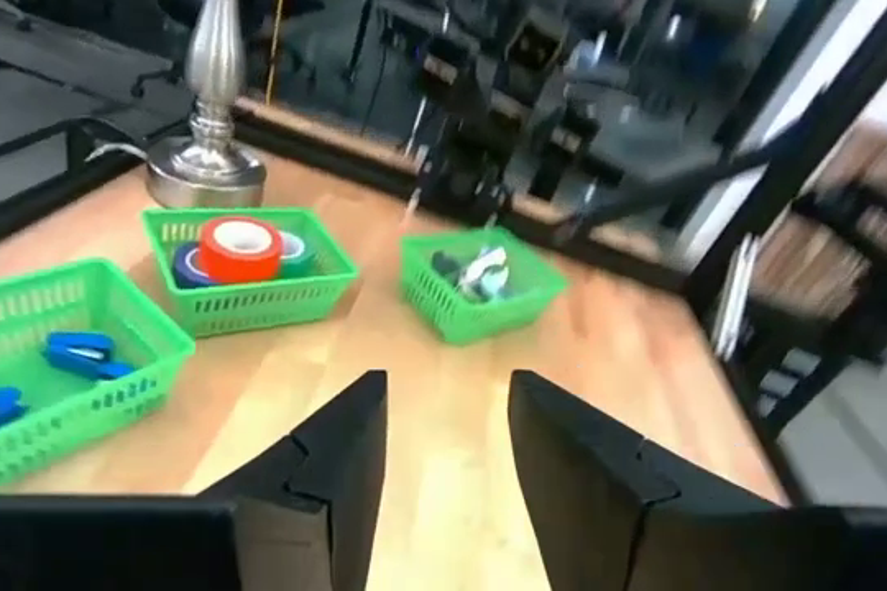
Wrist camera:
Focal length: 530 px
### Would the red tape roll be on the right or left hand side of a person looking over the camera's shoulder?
left

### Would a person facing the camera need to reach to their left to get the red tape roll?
no

